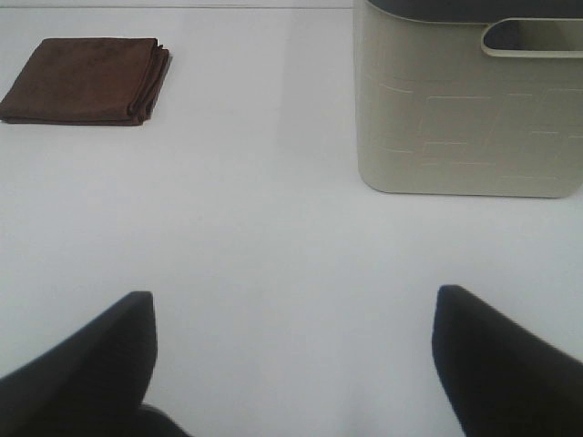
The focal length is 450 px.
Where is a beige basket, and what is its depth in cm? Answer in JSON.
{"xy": [465, 119], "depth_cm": 37.0}
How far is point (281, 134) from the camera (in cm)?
52.1
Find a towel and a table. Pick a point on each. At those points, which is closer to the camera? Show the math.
Towel: pixel (86, 81), depth: about 55.7 cm
Table: pixel (274, 237), depth: about 43.2 cm
Comparison: 43.2 < 55.7
Closer: table
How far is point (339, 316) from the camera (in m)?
0.380
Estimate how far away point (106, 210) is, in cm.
45.6
